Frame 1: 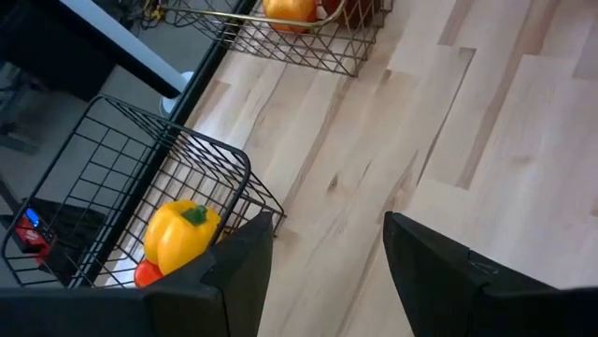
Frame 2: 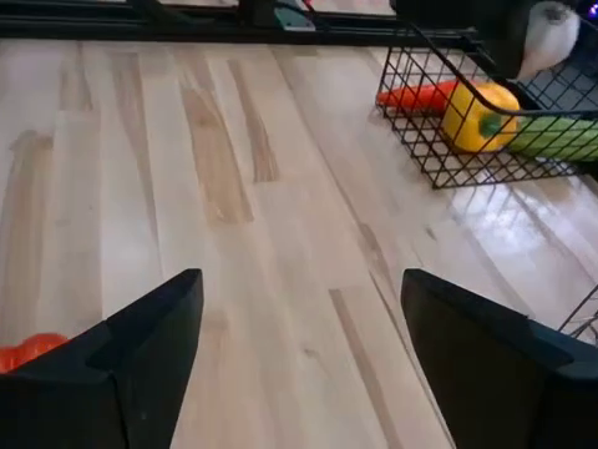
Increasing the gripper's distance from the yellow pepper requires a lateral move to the left.
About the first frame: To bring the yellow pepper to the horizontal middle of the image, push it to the right.
